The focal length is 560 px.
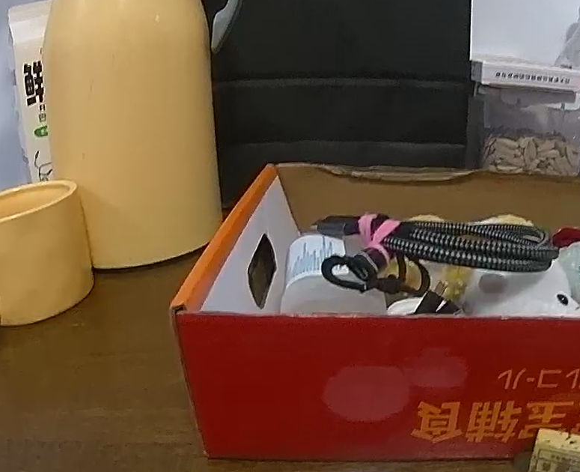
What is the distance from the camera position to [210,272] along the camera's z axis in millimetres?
234

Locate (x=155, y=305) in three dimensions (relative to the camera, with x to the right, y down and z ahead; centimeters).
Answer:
(-9.1, 4.4, 36.6)

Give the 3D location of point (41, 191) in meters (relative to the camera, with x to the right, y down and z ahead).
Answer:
(-0.195, -0.041, 0.409)

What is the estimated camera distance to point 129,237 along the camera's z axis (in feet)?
1.37

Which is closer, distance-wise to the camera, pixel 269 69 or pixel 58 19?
pixel 58 19

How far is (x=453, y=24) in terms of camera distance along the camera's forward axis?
48.5 cm

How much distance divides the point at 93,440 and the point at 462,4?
46.3 cm

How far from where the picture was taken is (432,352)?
0.19m

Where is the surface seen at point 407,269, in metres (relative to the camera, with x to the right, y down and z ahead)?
(0.050, 0.014, 0.234)

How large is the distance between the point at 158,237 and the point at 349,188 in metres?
0.15

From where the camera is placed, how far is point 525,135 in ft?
1.66

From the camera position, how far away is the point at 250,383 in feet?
0.66

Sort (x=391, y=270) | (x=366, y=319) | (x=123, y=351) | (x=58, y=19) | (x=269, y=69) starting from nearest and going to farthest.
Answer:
(x=366, y=319)
(x=391, y=270)
(x=123, y=351)
(x=58, y=19)
(x=269, y=69)

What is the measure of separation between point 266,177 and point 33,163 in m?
0.26

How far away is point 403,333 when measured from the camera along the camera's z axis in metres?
0.18

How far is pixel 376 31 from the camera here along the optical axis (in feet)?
1.65

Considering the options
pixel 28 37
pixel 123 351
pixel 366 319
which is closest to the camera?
pixel 366 319

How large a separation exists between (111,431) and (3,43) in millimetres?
599

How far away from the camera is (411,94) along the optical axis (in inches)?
20.24

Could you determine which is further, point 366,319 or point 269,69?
point 269,69

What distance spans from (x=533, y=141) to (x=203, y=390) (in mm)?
426

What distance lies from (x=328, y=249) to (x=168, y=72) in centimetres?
22.2

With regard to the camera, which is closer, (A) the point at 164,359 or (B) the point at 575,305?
(B) the point at 575,305
